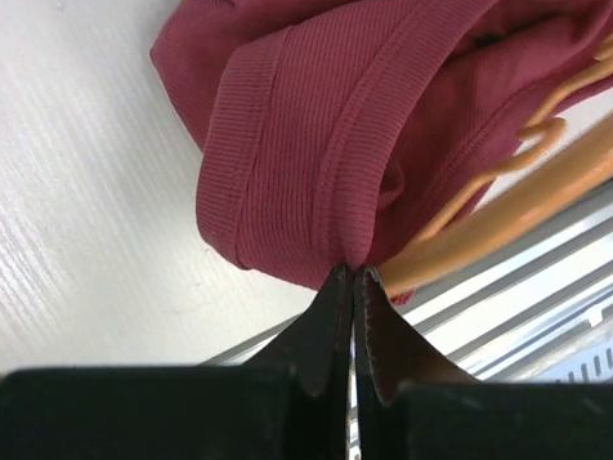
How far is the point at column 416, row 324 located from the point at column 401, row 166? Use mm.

Approximately 111 mm.

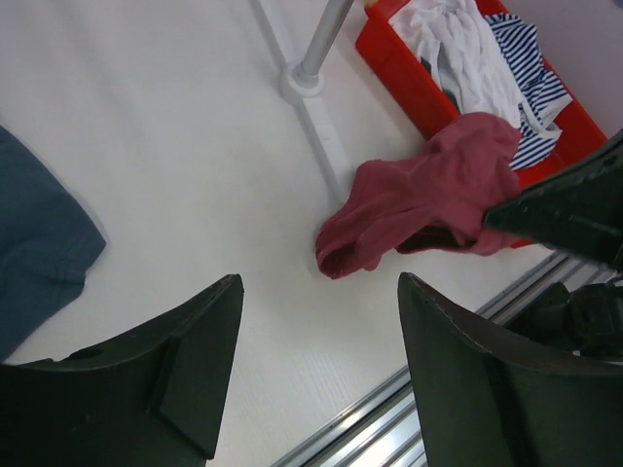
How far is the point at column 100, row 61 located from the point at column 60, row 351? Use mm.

Approximately 312 mm.

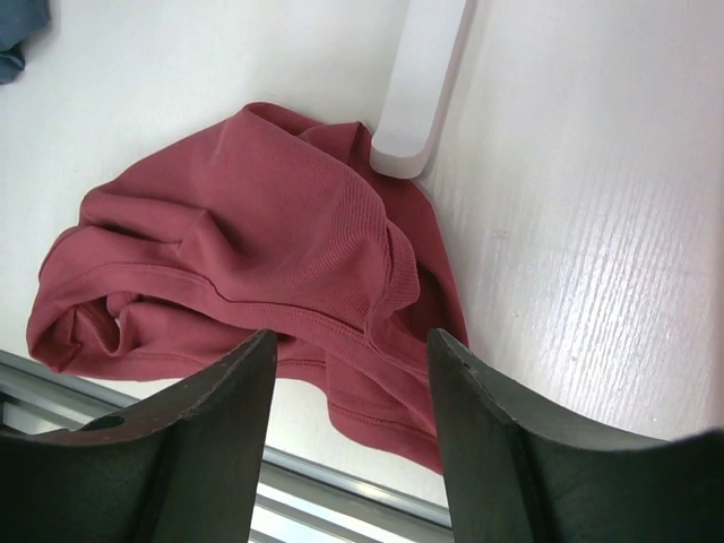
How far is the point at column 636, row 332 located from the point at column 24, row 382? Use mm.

Approximately 468 mm.

